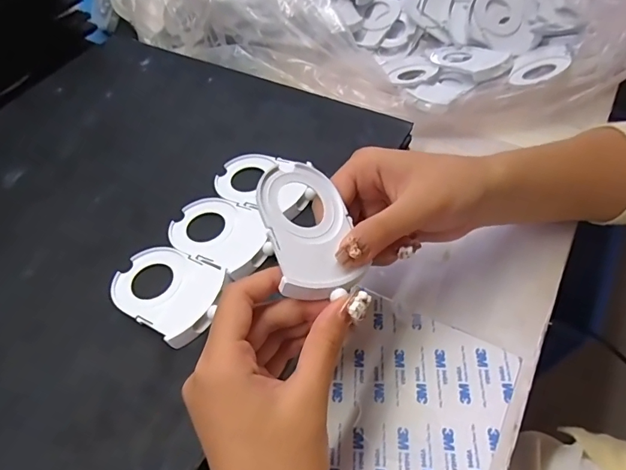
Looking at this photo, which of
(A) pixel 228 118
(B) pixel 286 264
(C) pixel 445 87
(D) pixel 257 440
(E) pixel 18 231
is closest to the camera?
(D) pixel 257 440

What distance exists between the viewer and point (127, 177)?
0.368m

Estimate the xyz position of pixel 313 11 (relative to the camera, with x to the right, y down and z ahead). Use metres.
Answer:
(0.000, -0.233, 0.461)

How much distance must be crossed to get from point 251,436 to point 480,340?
185 mm

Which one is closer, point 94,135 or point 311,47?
point 94,135

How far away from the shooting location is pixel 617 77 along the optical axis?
41.1cm

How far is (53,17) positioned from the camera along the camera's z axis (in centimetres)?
48.1

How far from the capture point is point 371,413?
0.283 metres

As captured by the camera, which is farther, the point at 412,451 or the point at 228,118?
the point at 228,118

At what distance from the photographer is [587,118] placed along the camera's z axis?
0.431 metres

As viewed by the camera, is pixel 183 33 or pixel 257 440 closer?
pixel 257 440

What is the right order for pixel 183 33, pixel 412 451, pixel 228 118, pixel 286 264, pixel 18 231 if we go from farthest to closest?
1. pixel 183 33
2. pixel 228 118
3. pixel 18 231
4. pixel 412 451
5. pixel 286 264

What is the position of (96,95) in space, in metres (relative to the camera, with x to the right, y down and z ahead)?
(-0.215, -0.138, 0.437)

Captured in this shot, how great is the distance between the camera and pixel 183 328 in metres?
0.274

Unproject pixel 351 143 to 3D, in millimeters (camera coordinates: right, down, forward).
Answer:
(33, -79, 385)

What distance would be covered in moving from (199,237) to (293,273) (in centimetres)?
12.3

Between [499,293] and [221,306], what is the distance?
21.7 centimetres

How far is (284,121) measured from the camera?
399 mm

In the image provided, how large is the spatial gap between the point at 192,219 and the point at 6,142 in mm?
207

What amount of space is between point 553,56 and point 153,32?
445mm

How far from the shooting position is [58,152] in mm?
390

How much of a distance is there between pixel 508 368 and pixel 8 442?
0.998 feet

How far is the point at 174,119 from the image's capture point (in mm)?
410
